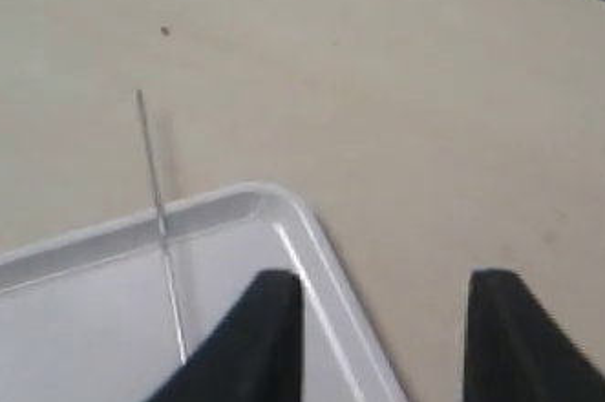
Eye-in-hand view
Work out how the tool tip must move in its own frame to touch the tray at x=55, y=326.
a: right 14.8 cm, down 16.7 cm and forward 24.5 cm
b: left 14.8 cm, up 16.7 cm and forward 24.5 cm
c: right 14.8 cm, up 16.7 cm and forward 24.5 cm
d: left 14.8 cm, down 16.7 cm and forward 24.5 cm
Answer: d
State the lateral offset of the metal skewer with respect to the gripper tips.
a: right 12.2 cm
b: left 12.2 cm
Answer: b
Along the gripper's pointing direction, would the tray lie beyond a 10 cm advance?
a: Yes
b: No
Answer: a
